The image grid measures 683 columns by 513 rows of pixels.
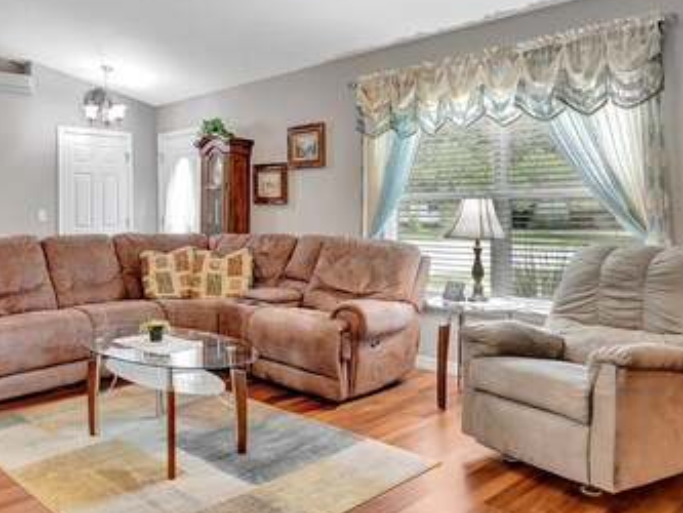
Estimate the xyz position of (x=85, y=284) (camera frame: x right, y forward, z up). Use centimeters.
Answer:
(-200, 438, -22)

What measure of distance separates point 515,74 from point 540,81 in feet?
0.56

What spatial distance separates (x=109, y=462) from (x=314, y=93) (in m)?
3.51

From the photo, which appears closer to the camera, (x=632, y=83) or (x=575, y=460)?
(x=575, y=460)

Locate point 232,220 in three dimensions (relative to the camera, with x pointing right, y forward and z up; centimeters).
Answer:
(-107, 560, 35)

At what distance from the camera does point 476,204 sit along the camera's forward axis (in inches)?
151

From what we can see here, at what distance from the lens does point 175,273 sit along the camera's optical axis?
15.5 feet

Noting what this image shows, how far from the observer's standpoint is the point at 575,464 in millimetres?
2641

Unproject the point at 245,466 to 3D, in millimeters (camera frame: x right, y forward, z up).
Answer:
(-457, 2756, -957)

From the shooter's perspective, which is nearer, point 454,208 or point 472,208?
point 472,208

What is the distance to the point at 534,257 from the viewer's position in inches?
164

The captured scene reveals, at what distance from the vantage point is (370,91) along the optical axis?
15.2ft

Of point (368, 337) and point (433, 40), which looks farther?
point (433, 40)

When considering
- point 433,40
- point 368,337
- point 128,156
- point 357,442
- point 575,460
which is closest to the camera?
point 575,460

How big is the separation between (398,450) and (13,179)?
4.66 metres

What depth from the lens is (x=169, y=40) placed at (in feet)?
15.8

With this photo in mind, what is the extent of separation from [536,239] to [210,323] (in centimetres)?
235

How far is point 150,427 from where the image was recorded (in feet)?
10.3

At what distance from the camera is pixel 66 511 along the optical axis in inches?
89.2

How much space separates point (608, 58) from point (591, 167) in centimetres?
63

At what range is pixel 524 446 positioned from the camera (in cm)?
280

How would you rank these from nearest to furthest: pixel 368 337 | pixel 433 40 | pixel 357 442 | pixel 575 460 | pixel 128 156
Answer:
1. pixel 575 460
2. pixel 357 442
3. pixel 368 337
4. pixel 433 40
5. pixel 128 156

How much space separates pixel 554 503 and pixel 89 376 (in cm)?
224
